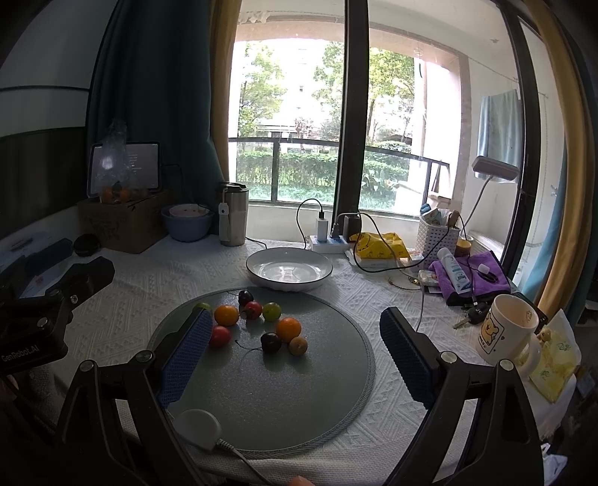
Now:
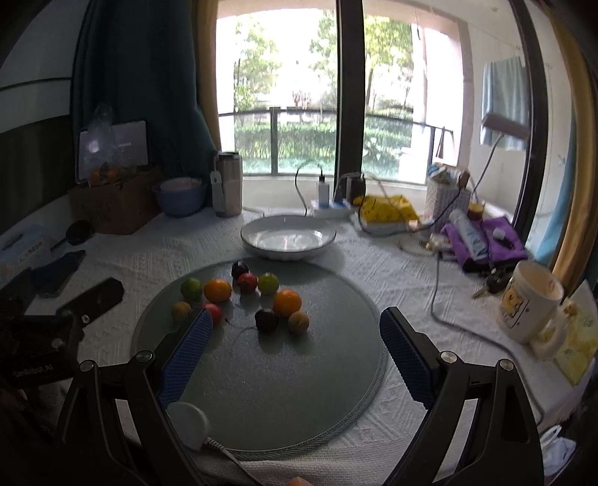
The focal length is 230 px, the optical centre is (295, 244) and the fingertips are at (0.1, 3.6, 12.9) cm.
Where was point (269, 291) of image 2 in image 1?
[273, 318]
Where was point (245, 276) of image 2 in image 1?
[251, 304]
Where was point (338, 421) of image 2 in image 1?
[331, 427]
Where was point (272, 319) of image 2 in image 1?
[275, 342]
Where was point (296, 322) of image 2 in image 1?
[296, 346]
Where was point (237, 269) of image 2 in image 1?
[243, 297]
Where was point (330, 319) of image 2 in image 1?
[325, 345]
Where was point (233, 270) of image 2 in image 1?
[240, 298]
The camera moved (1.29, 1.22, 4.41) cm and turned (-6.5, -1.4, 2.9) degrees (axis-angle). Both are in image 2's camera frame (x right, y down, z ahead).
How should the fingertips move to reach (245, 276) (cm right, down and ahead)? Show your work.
Same point in image 1: (251, 304)
Lens distortion: too large to triangulate
Depth ≈ 30.3 cm
Right of the camera = (x - centre x) × depth / focal length = (245 - 295) × 30.3 / 230 = -6.6 cm
Down from the camera = (y - centre y) × depth / focal length = (276 - 244) × 30.3 / 230 = 4.2 cm
Offset = (right, down, depth) - fingertips = (-6.6, 4.2, 30.3) - (0.1, 3.6, 12.9) = (-6.7, 0.6, 17.4) cm
Would the fingertips close on that exact spot? no
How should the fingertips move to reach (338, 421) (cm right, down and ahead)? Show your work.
Same point in image 1: (331, 427)
Lens distortion: too large to triangulate
Depth ≈ 15.3 cm
Right of the camera ≈ 3.7 cm
Down from the camera ≈ 15.3 cm
Offset = (right, down, depth) - fingertips = (3.7, 15.3, 15.3) - (0.1, 3.6, 12.9) = (3.6, 11.7, 2.4) cm
Would the fingertips close on that exact spot? no
